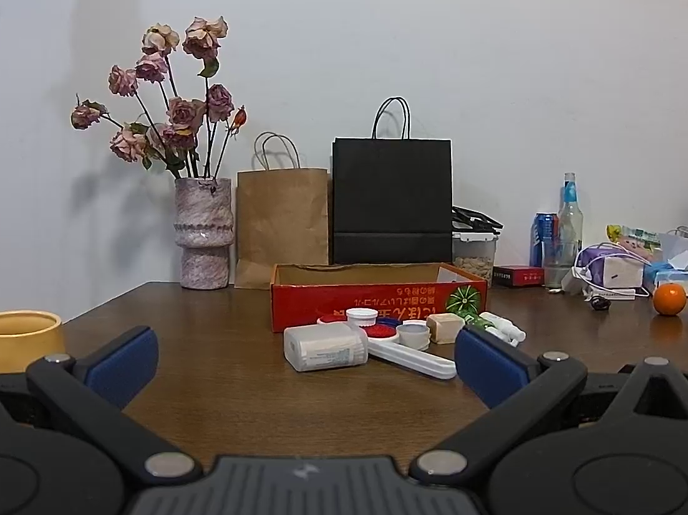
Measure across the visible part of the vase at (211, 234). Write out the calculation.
True size ~ 12.6 cm
Edges: (175, 234), (234, 234)
Size in the image = 234 - 175 = 59 px
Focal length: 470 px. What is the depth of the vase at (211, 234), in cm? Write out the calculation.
Depth = focal length * true size / size in the image = 470 * 12.6 / 59 = 100.4 cm
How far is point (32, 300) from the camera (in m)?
1.097
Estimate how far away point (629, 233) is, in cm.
97.4
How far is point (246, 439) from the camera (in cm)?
34.1
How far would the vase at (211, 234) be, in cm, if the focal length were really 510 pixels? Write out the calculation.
Depth = focal length * true size / size in the image = 510 * 12.6 / 59 = 108.9 cm
